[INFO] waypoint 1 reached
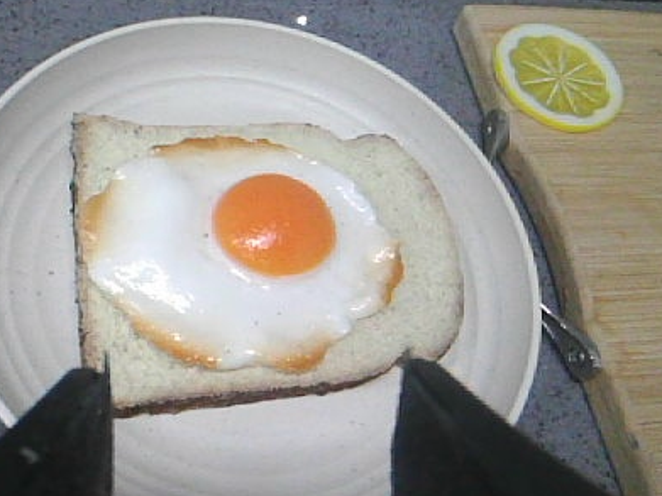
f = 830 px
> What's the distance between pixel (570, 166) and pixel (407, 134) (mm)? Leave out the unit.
71
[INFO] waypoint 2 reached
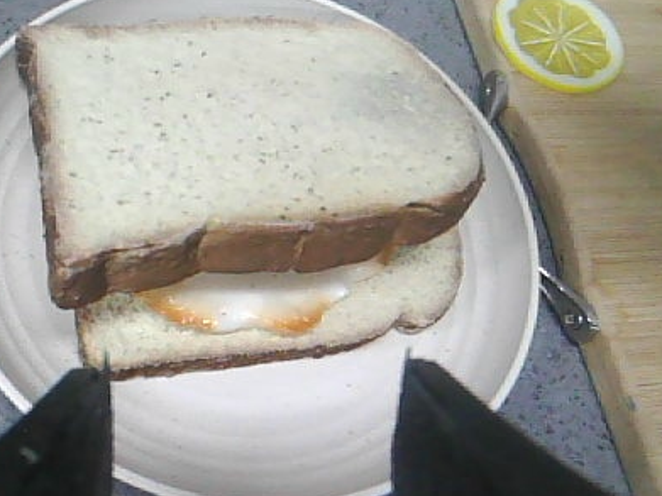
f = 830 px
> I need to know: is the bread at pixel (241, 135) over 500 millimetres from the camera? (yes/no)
no
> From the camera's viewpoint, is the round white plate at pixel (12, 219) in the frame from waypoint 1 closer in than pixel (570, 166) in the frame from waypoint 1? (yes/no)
yes
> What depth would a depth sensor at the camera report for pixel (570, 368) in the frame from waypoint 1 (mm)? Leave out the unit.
310
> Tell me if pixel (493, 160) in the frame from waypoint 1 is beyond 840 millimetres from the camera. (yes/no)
no
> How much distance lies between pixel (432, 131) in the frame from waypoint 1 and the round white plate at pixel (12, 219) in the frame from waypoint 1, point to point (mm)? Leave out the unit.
159
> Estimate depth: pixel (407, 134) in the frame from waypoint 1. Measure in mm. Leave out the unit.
326
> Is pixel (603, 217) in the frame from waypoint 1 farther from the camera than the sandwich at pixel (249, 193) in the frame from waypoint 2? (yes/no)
yes
